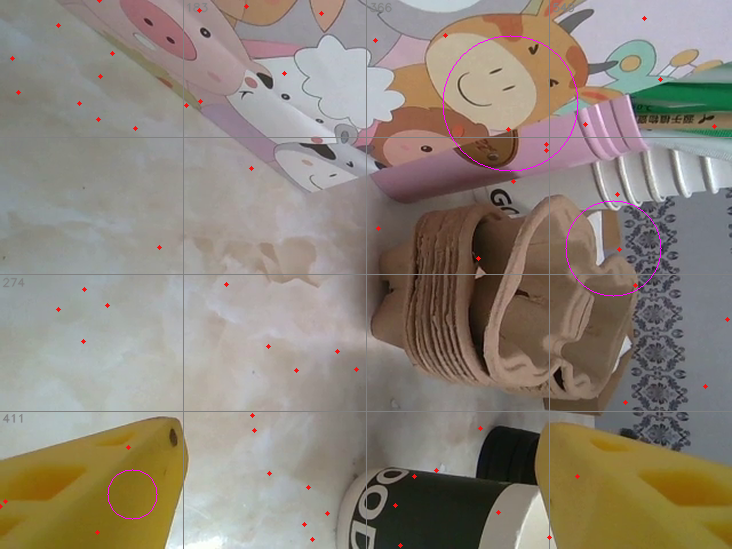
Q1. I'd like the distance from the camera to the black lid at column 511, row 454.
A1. 38.1 cm

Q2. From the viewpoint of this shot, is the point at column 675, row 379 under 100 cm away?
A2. yep

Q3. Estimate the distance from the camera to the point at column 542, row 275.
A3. 28.8 cm

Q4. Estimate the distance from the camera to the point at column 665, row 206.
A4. 69.9 cm

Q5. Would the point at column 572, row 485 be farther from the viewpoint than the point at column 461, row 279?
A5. nope

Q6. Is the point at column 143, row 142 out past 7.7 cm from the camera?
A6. yep

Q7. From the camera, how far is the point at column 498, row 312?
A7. 21.7 cm

